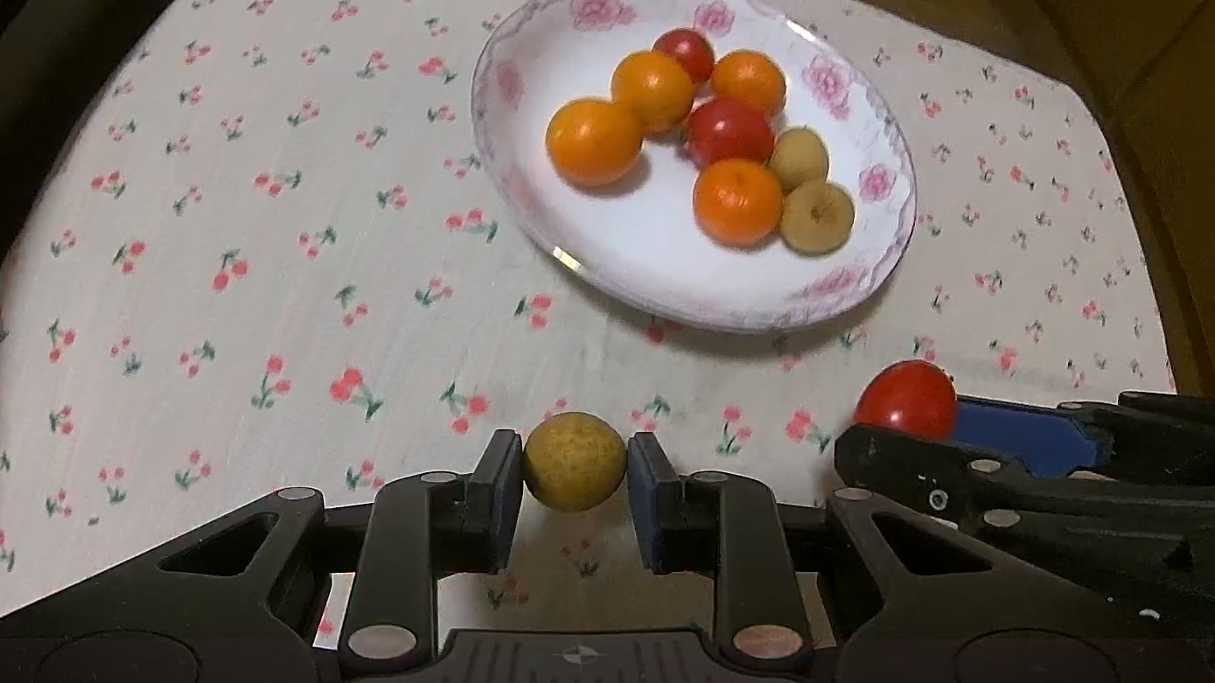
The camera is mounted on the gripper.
For the red tomato at pixel x=909, y=396 to reach the orange at pixel x=592, y=135, which vertical direction in the image does it need to move?
A: up B: down
A
To be placed on the cherry-print cloth at pixel x=267, y=274, does the small yellow-brown round fruit at pixel x=573, y=456 have to go down or up in the frame?
A: up B: down
A
Going from the cherry-print cloth at pixel x=267, y=274 to the plate at pixel x=631, y=239, what are the camera-frame left/right, up/down and forward/back distances?
A: right: 13.4 cm, then up: 1.3 cm, then forward: 2.4 cm B: left: 13.4 cm, then up: 1.3 cm, then forward: 2.4 cm
A
Someone wants to drag the small yellow-brown round fruit at pixel x=573, y=456 to the red tomato at pixel x=909, y=396. Do they drag it right or left in the picture?
A: left B: right
B
Moving the red tomato at pixel x=909, y=396 horizontally to reach the orange at pixel x=592, y=135: right or left?
A: left B: right
A
Is the orange at pixel x=592, y=135 narrower than a width of 2 cm?
A: Yes B: No
B
Looking at the red tomato at pixel x=909, y=396, would the plate at pixel x=631, y=239 have to come closer to the camera or go farther from it to end up there?
A: farther B: closer
B
